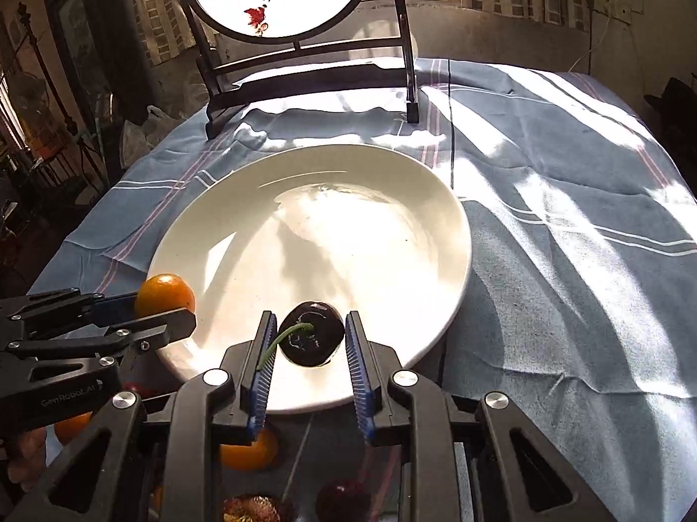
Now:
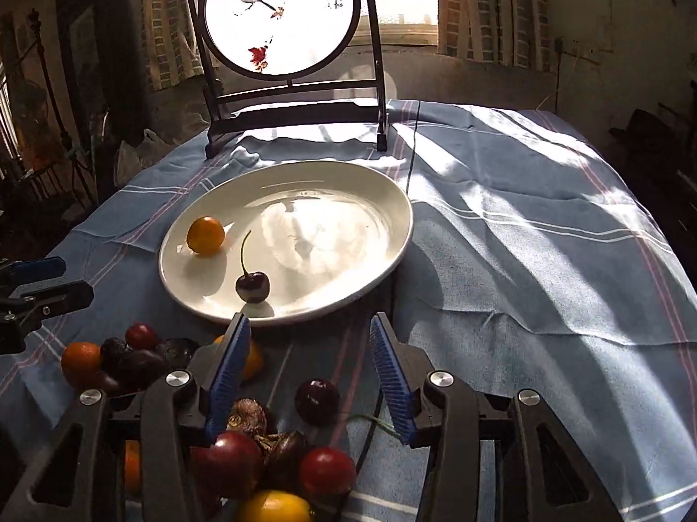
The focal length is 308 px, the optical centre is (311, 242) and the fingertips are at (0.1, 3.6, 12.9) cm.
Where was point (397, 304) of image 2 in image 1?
[446, 363]
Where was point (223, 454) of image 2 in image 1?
out of view
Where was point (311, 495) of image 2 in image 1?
out of view
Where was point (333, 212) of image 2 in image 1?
[361, 214]
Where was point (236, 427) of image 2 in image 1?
out of view
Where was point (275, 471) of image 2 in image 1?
out of view
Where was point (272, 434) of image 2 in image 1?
out of view
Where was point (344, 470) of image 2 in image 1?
out of view
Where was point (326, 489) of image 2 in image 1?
out of view
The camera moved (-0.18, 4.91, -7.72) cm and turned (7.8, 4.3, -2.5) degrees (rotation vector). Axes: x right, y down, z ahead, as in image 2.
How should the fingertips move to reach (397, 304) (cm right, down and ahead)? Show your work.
In image 1: (446, 363)
Lens distortion: too large to triangulate
Depth ≈ 22.8 cm
Right of the camera ≈ 6.6 cm
Down from the camera ≈ 4.8 cm
From the fingertips = (right, down, depth) - fingertips = (6.6, 4.8, 22.8) - (0.1, 3.6, 12.9) = (6.5, 1.2, 9.9) cm
If I closed now, would that point be between the fingertips? no
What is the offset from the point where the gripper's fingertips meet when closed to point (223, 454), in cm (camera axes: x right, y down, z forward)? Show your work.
In image 1: out of view, so can't triangulate
Depth ≈ 11.5 cm
Right of the camera ≈ -4.1 cm
Down from the camera ≈ 9.9 cm
From the fingertips = (right, down, depth) - fingertips = (-4.1, 9.9, 11.5) - (0.1, 3.6, 12.9) = (-4.2, 6.3, -1.4) cm
If I closed now, would that point be between the fingertips? no
